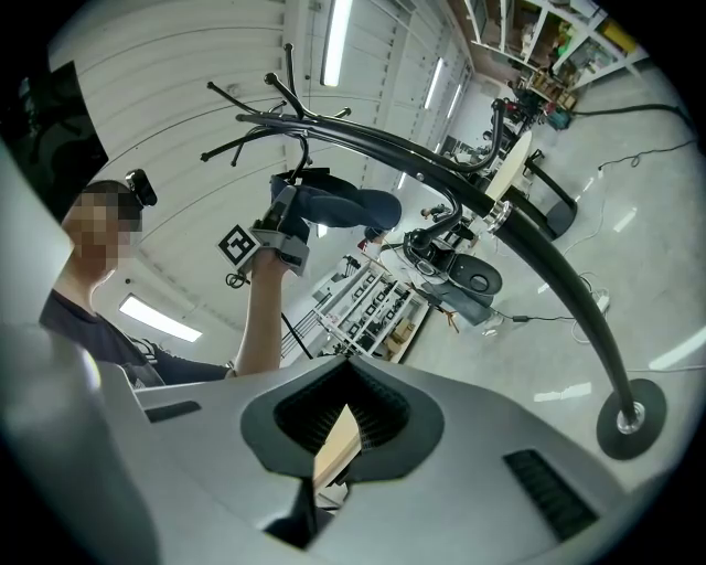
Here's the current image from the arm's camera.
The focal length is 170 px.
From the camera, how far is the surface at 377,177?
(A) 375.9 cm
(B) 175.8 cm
(A)
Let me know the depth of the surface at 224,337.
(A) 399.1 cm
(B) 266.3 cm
(B)
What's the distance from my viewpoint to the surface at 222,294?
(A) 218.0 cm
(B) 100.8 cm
(A)
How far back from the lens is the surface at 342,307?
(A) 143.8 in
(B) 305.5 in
(A)
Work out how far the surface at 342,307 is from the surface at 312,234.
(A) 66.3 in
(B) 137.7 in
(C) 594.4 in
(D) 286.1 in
(A)
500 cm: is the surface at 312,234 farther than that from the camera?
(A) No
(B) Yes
(A)
